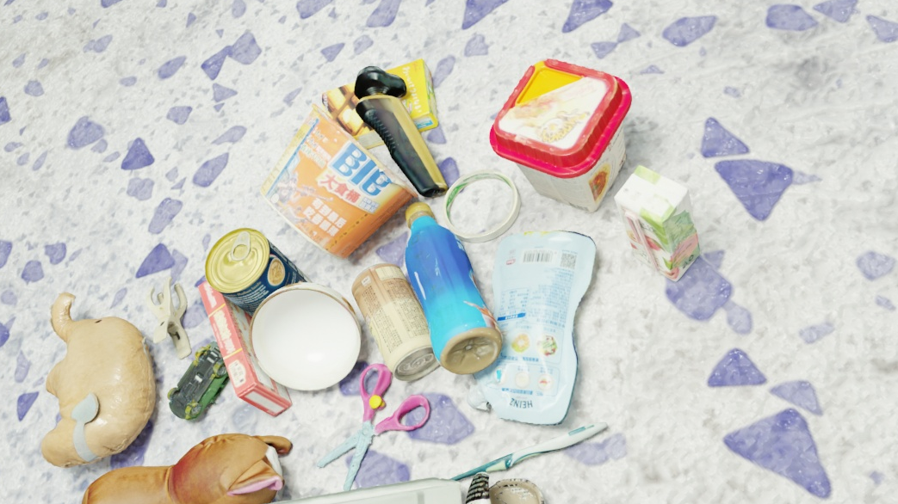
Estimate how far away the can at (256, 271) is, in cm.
85.6
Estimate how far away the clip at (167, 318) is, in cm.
93.1
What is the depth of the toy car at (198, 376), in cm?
87.2
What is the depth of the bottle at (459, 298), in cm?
79.6
